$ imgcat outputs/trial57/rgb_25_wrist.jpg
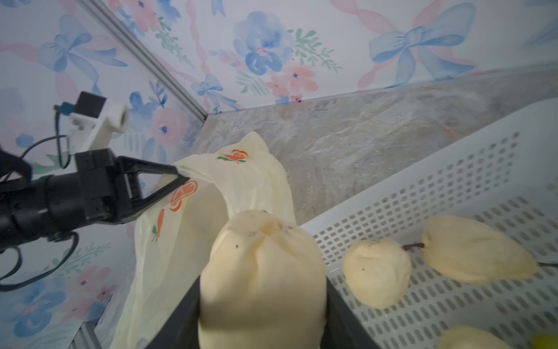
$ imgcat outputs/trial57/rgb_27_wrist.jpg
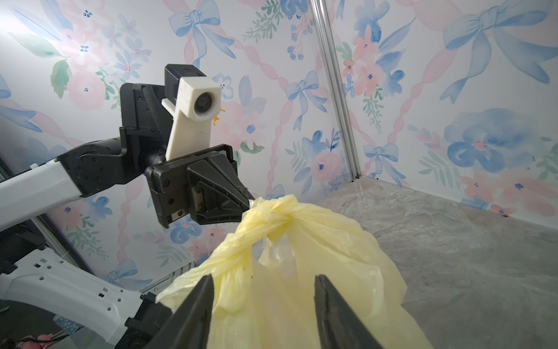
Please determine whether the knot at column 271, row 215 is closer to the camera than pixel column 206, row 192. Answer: yep
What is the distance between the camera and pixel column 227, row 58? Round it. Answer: The camera is 59 centimetres from pixel column 227, row 58.
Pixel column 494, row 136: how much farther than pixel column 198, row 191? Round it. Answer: Just about 20 centimetres.
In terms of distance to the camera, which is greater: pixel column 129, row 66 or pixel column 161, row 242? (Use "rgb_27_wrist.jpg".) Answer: Pixel column 161, row 242 is more distant.
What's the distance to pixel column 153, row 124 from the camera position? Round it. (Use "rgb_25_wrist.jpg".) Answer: Maybe 67 centimetres.
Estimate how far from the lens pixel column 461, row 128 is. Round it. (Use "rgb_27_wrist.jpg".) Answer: 46 centimetres, roughly.
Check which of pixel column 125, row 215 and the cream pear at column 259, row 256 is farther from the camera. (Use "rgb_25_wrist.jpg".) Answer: pixel column 125, row 215
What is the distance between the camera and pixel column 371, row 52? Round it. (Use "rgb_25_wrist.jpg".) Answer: Roughly 38 centimetres from the viewpoint.
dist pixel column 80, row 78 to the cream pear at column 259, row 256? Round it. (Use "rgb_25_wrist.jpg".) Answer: 71 centimetres
